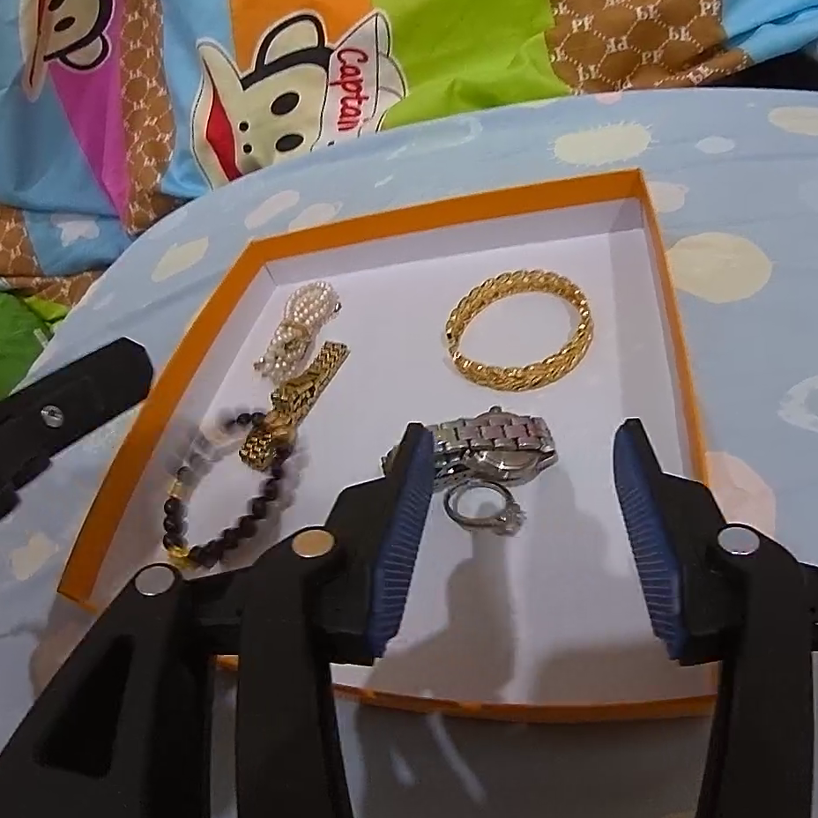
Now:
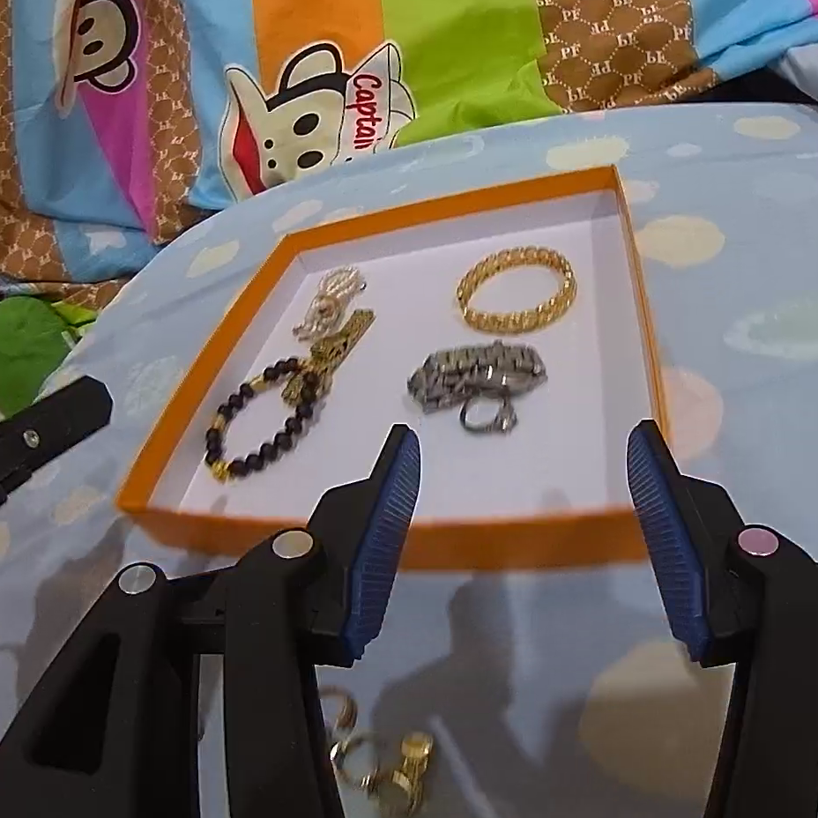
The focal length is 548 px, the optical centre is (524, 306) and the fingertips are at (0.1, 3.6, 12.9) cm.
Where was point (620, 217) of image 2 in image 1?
[645, 231]
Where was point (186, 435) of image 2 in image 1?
[136, 499]
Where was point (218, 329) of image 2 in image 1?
[175, 353]
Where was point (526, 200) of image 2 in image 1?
[533, 209]
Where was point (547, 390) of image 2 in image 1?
[558, 473]
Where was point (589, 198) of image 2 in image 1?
[608, 208]
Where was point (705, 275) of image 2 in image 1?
[751, 317]
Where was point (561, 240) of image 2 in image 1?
[573, 259]
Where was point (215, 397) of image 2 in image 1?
[169, 444]
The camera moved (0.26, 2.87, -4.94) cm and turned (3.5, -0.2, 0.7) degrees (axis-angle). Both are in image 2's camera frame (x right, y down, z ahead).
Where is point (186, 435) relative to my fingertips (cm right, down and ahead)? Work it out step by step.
Same point in image 1: (136, 499)
Lens distortion: too large to triangulate
Estimated depth: about 20.9 cm
Right of the camera: about -15.3 cm
Down from the camera: about 5.8 cm
From the fingertips = (right, down, depth) - fingertips = (-15.3, 5.8, 20.9) - (0.1, 3.6, 12.9) = (-15.4, 2.2, 8.0) cm
If I closed now, would that point be between the fingertips? no
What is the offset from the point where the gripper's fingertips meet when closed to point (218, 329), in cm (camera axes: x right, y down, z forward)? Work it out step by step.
Same point in image 1: (175, 353)
Lens distortion: too large to triangulate
Estimated depth: about 24.8 cm
Right of the camera: about -15.6 cm
Down from the camera: about 1.2 cm
From the fingertips = (right, down, depth) - fingertips = (-15.6, 1.2, 24.8) - (0.1, 3.6, 12.9) = (-15.7, -2.4, 11.9) cm
If I closed now, would that point be between the fingertips? no
